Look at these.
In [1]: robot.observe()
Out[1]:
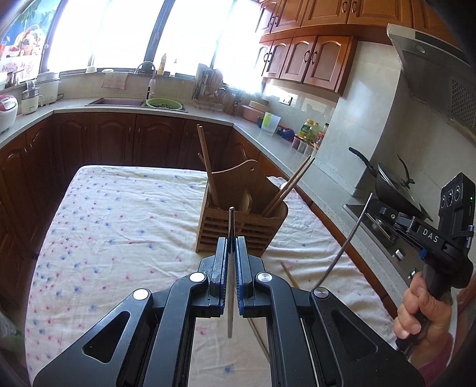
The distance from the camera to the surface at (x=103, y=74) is 1122 mm.
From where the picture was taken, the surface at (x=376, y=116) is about 607 mm away.
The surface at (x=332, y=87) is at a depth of 784 mm.
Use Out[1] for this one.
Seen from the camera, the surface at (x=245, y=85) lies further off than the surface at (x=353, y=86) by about 1053 mm.
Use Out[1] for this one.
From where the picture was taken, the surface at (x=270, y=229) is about 331 mm away.
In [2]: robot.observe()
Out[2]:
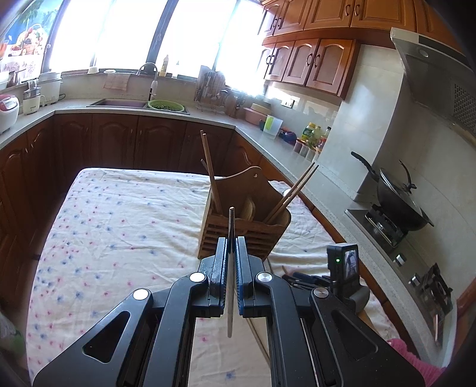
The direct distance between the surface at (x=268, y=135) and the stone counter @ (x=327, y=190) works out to 782 mm.
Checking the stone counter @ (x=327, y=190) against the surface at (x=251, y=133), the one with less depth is the stone counter @ (x=327, y=190).
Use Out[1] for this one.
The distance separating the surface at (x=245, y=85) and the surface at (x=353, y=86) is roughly 1312 mm.
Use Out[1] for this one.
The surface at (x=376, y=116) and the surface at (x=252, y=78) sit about 1495 mm from each other.
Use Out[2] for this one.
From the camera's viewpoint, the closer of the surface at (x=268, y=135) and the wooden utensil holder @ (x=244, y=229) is the wooden utensil holder @ (x=244, y=229).
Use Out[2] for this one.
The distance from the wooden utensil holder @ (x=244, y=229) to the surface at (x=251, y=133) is 1071 mm.
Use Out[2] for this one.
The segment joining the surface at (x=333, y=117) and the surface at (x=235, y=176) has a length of 1202 mm.
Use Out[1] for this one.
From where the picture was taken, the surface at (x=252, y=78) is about 1711 mm away.
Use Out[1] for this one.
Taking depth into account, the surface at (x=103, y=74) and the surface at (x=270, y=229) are 1889 mm apart.
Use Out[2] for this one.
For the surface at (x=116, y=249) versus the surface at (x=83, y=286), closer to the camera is the surface at (x=83, y=286).
